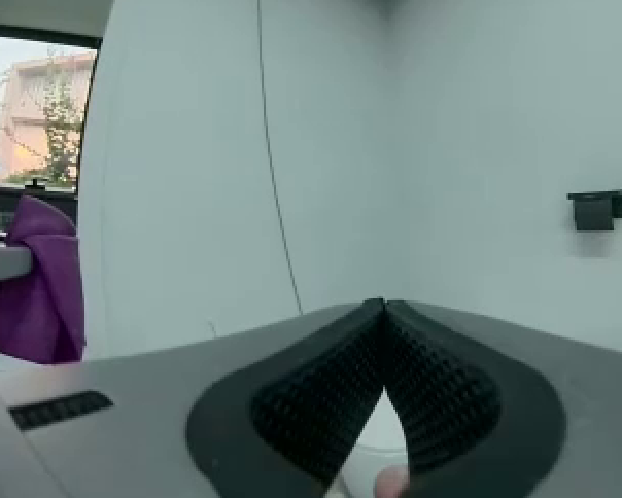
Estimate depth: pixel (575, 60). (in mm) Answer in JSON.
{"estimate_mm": 746}
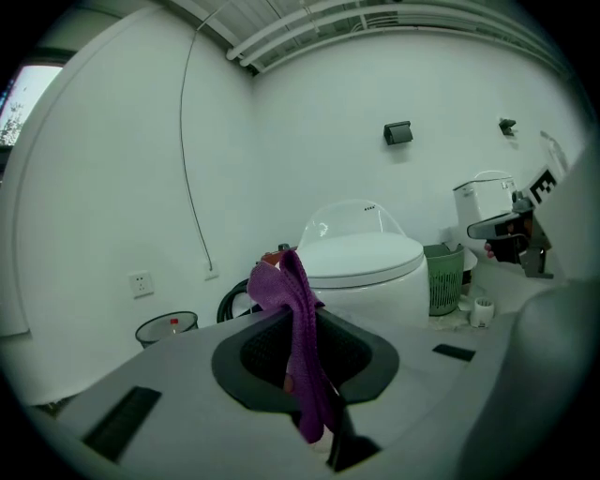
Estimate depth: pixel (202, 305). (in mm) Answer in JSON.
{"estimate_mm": 589}
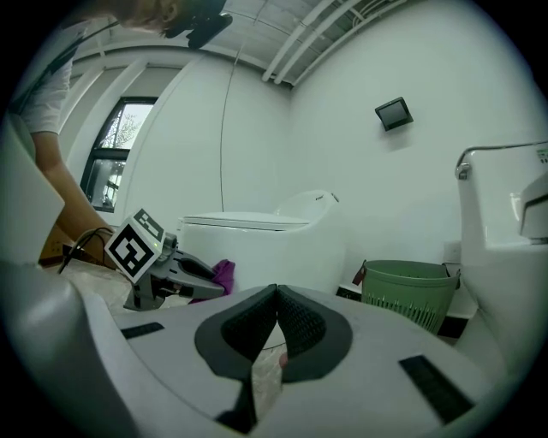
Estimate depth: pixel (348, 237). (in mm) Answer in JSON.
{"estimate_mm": 733}
